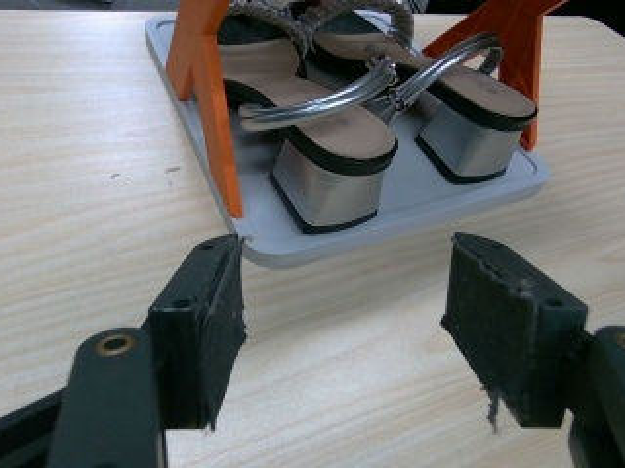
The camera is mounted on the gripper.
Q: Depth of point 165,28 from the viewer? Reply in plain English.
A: About 13.5 inches.
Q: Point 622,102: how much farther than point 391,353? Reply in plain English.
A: Something like 9.0 inches.
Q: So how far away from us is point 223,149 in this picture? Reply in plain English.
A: That's 8.5 inches.
